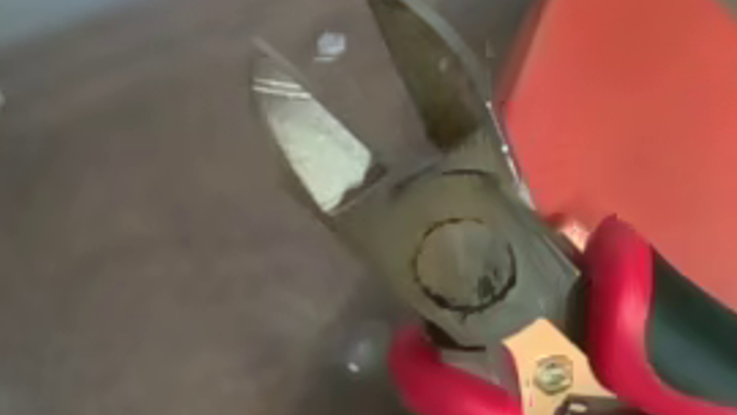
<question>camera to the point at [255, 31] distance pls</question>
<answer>Roughly 7 in.</answer>
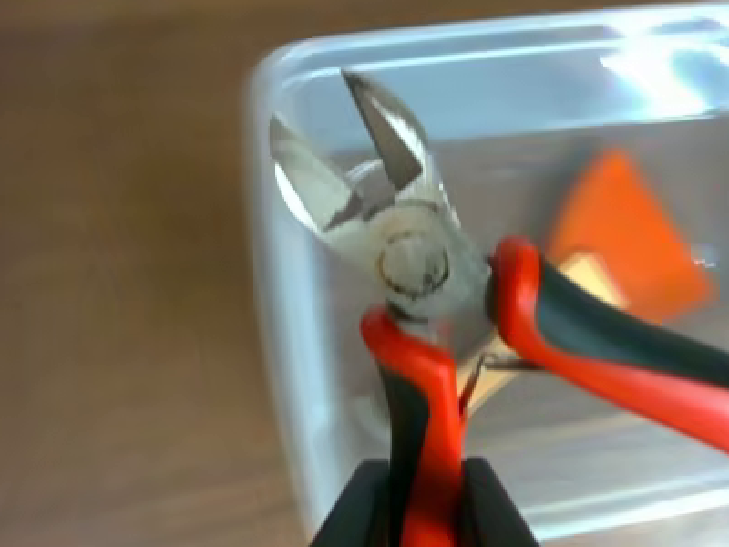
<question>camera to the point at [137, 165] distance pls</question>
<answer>Roughly 12 in.</answer>
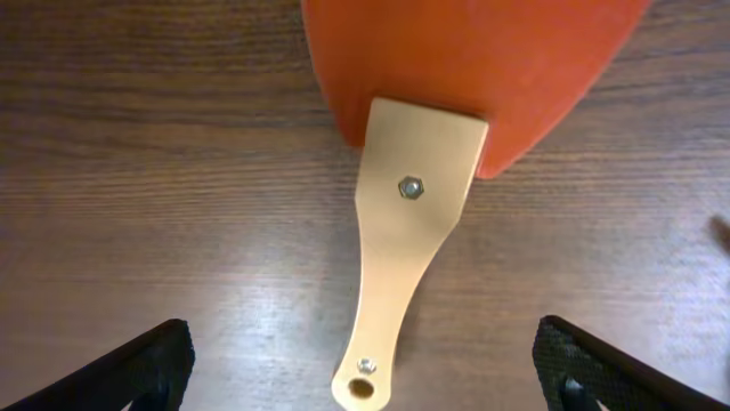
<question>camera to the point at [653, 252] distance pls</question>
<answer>Roughly 5 in.</answer>
